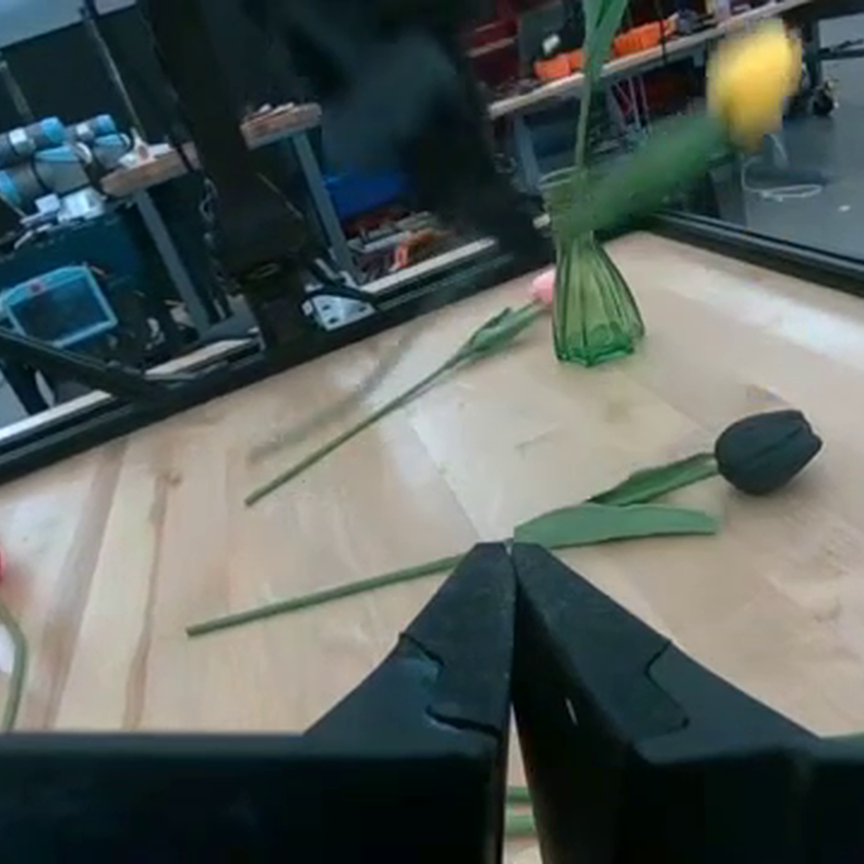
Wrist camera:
Question: Sliding the leaf at pixel column 589, row 524 straight sideways out of the frame, which way is the shorter trip, right or left?
Answer: right

Question: In the picture, is moving to the leaf at pixel column 589, row 524 from the centre a move away from or towards the left edge?
Answer: away from

Question: On which side of the black tulip at pixel column 769, row 442, left or right as the camera sees it, should a brace go so it doesn't tip when the gripper pulls it sideways?
Answer: left

